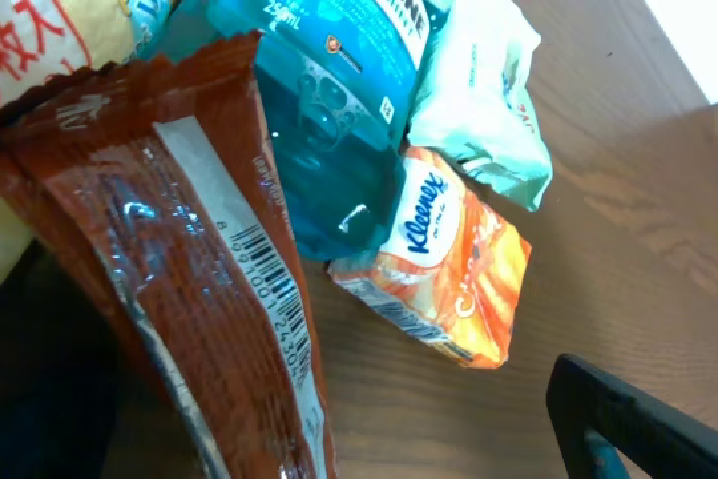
In the wrist camera view, aligning the jaws with the crinkled reddish-brown foil packet @ (169, 228) takes a move of 2.2 centimetres to the left and 4.7 centimetres up.
